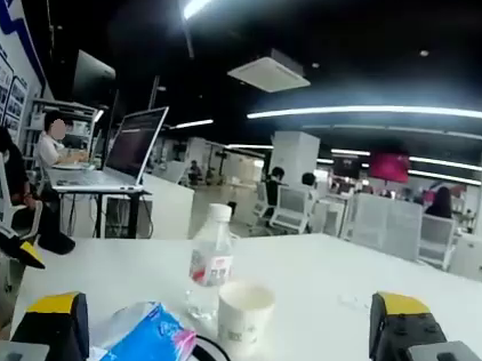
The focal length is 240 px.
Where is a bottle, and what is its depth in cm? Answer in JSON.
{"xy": [210, 264], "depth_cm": 32.6}
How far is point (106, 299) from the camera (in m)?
0.328
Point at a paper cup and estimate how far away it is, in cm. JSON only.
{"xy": [246, 304], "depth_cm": 26.4}
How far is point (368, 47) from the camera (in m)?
2.149
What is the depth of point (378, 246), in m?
1.268
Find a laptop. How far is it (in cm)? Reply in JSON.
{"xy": [139, 128], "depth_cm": 76.1}
